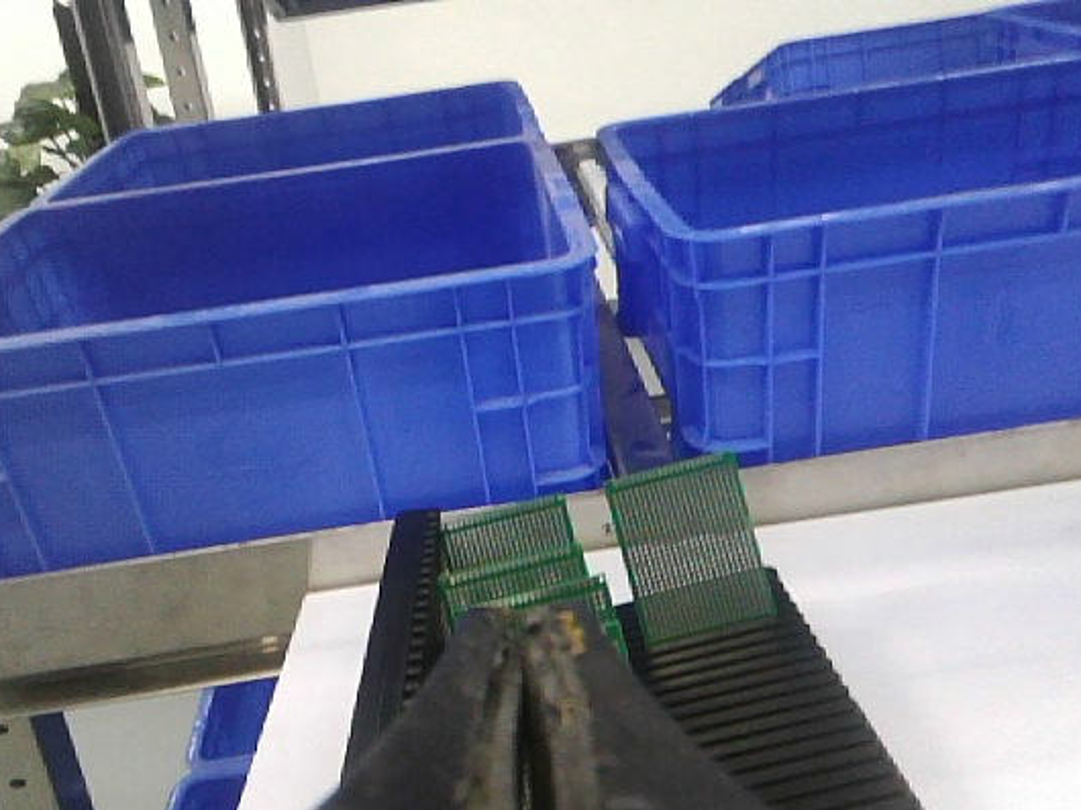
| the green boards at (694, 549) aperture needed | 58 mm |
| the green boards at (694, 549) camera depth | 445 mm |
